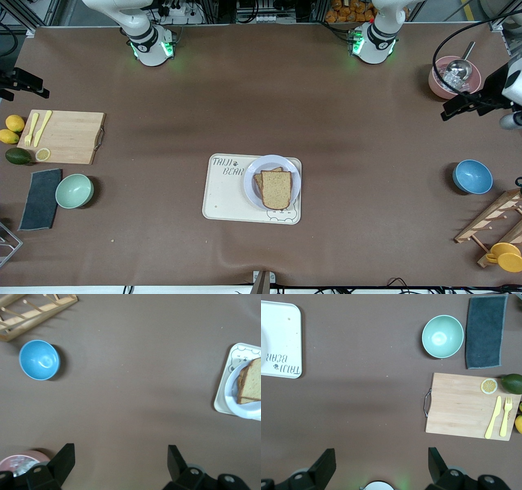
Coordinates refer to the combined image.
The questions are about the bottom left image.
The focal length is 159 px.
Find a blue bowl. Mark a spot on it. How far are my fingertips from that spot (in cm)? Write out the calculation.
Where the fingertips would meet: at (121, 453), depth ≈ 16.4 cm
Blue bowl: at (39, 359), depth ≈ 57.6 cm
Ahead = object depth − fingertip depth = 57.6 − 16.4 = 41.2 cm
Right of the fingertips ≈ -33.1 cm
Down from the fingertips ≈ -18.6 cm
Straight-line distance = √(ahead² + right² + down²) = √(41.2² + (-33.1)² + (-18.6)²) = 56.0 cm
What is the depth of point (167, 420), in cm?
63.0
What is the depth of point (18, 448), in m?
0.65
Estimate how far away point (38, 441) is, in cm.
64.1
